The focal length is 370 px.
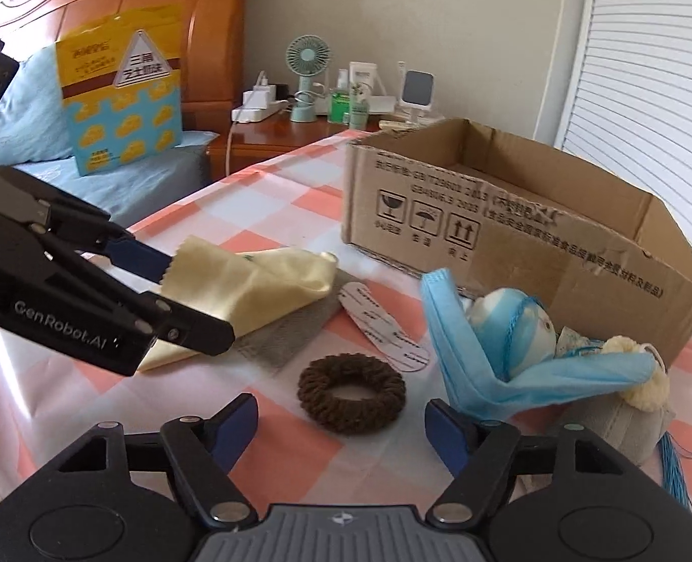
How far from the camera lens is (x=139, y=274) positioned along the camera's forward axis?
189 mm

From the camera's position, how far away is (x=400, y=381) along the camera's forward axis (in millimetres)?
167

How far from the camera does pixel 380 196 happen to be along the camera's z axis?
0.782ft

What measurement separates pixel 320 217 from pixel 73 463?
275mm

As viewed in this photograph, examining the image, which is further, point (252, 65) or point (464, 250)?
point (252, 65)

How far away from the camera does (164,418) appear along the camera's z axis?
0.494 feet

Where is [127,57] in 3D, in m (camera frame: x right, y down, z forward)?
(-0.402, -0.432, 0.527)

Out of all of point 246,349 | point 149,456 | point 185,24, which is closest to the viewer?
point 149,456

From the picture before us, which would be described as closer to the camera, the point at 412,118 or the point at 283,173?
the point at 283,173

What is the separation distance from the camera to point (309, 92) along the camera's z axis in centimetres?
78.9

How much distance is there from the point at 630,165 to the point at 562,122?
1.193 feet

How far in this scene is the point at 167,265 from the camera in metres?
0.193

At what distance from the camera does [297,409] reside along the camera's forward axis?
16.3 centimetres

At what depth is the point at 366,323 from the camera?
0.693 ft

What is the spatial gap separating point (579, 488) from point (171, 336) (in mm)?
140

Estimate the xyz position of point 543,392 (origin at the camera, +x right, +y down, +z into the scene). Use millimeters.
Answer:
(70, 38, 116)

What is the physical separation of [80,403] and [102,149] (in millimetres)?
643

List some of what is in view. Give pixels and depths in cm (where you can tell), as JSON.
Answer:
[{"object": "blue face mask", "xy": [487, 363]}, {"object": "brown scrunchie", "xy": [351, 394], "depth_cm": 16.6}, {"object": "open cardboard box", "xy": [522, 222], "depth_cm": 19.3}, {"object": "grey cloth", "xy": [290, 333], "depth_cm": 20.2}, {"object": "small plush toy", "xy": [517, 323], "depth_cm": 16.0}]
